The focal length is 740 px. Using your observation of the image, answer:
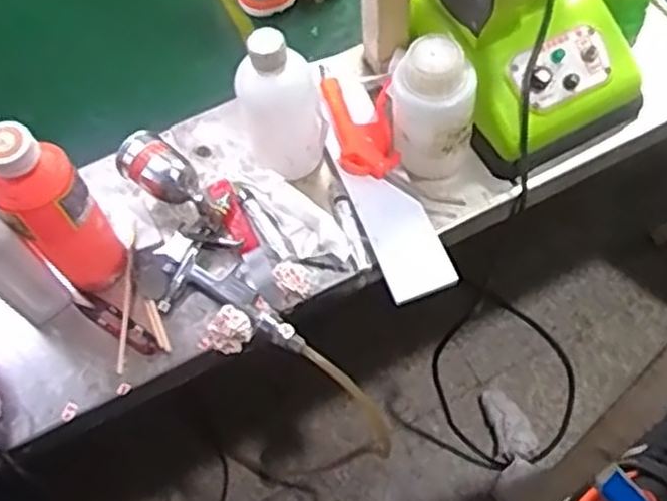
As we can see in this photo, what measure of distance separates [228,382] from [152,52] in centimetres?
68.6

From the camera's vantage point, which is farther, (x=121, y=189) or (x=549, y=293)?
(x=549, y=293)

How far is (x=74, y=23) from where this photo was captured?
99.3 centimetres

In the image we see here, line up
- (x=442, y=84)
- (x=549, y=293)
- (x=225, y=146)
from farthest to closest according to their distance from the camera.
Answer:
(x=549, y=293) > (x=225, y=146) > (x=442, y=84)

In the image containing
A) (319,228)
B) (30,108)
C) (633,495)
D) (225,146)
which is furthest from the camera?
(30,108)

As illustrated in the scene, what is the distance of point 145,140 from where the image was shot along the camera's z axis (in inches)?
28.91

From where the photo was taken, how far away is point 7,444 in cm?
69.7

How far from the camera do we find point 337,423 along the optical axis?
140.8 centimetres

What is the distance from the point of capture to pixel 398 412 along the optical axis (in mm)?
1439

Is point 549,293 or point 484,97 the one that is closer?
point 484,97

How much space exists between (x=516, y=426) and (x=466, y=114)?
0.819 meters

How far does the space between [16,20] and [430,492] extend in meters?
1.024

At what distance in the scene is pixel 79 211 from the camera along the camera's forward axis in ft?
2.128

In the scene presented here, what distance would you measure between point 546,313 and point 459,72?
0.926 meters

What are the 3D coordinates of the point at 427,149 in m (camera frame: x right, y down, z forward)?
(0.094, -0.101, 0.731)

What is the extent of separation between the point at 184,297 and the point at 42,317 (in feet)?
0.447

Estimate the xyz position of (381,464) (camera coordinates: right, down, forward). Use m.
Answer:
(0.090, 0.396, 1.384)

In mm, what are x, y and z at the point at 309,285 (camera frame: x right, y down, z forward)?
(-23, 35, 736)

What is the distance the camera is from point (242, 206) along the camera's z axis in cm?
77.8

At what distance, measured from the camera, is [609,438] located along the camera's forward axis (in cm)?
48.7

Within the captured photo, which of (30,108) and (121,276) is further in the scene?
(30,108)

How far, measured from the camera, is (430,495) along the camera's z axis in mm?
1359

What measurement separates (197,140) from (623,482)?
549 millimetres
